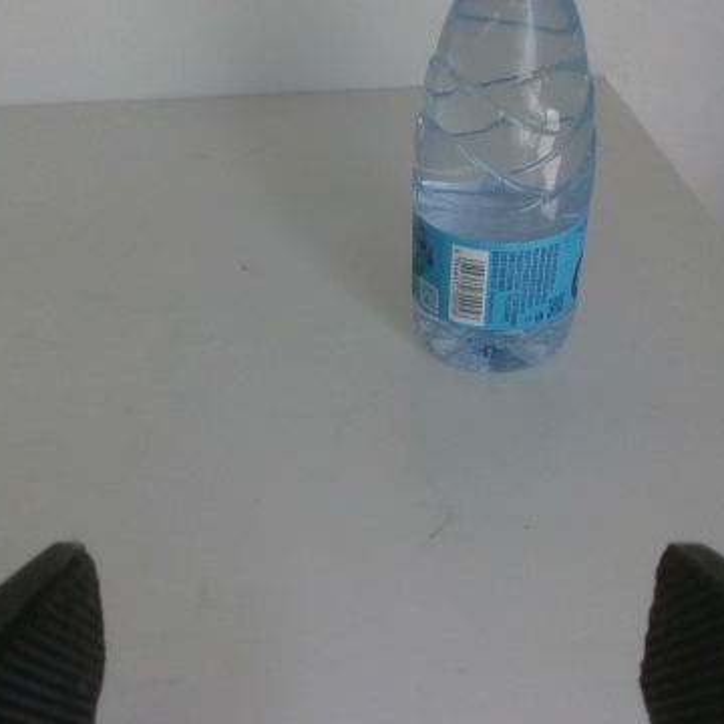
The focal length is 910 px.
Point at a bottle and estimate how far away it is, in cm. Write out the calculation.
Pixel: (505, 139)
Endpoints: (413, 178), (589, 189)
Span in pixels = sqrt((589 - 413)^2 + (189 - 178)^2) = 176 px
True span ≈ 6.3 cm
Depth = focal length * true span / span in pixels = 910 * 6.3 / 176 = 32.6 cm
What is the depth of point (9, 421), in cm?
35.3
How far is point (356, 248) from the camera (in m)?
0.45
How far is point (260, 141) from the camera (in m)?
0.55
